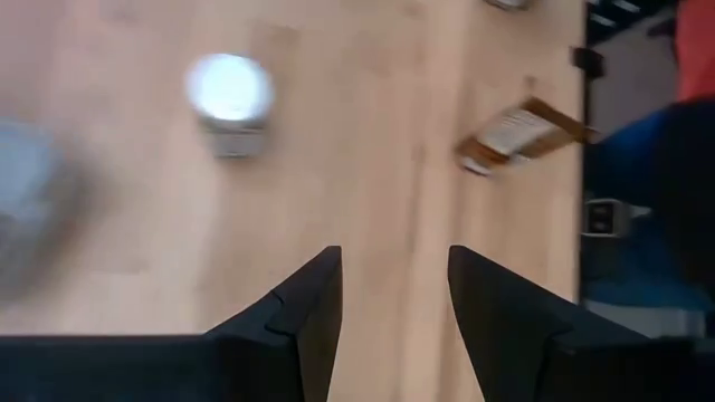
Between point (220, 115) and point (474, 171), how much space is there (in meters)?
0.284

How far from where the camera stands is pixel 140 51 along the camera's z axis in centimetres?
30.8

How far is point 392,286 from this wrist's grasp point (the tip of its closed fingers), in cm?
26.0

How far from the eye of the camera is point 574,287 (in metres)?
0.438

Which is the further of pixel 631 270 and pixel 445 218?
pixel 631 270

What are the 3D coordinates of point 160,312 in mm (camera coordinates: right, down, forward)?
(-163, 87, 292)

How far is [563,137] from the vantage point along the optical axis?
0.323 m

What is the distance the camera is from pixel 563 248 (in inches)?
17.29

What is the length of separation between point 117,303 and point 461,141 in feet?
1.186

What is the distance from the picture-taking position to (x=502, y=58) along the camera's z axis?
17.26 inches

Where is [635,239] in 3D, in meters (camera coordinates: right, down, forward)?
(0.318, 0.041, 0.415)

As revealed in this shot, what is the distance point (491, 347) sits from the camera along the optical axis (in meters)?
0.078

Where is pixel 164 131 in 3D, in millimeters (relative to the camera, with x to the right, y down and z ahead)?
(-167, -63, 308)

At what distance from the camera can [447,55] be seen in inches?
16.25

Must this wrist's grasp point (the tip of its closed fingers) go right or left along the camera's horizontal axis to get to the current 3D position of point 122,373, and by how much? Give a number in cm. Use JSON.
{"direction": "left", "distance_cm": 3.4}

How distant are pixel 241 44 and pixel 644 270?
19.77 inches

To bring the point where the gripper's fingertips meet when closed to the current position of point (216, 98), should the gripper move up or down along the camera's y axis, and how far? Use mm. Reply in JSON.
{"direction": "up", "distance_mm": 84}

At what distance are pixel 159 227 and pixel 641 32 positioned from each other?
2.309m

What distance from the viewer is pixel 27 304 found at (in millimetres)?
264

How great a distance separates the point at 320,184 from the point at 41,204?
21.8 cm

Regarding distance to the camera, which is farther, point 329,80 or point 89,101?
point 329,80

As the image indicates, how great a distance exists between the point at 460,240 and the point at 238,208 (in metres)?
0.231

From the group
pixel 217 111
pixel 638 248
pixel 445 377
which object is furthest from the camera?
pixel 638 248

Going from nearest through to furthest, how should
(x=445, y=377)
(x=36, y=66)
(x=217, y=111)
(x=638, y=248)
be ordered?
(x=217, y=111) < (x=36, y=66) < (x=445, y=377) < (x=638, y=248)

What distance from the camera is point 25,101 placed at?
0.277 metres

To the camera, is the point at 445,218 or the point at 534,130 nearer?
the point at 534,130

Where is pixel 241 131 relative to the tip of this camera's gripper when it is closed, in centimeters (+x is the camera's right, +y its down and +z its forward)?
(-9.1, -6.9, 13.6)
